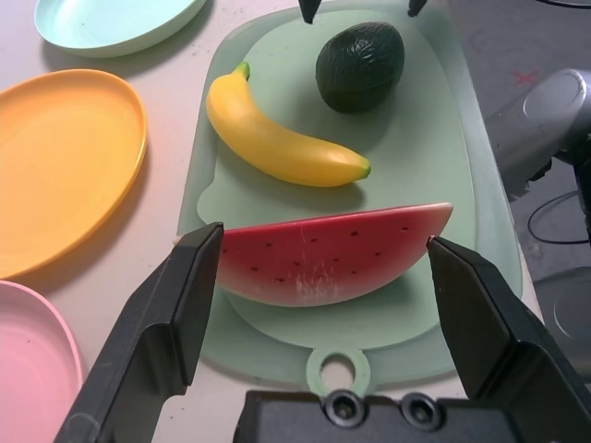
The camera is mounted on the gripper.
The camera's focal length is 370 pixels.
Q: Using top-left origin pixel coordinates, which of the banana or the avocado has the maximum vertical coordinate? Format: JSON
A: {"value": "the banana"}
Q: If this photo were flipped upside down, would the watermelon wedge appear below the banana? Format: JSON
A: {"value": "no"}
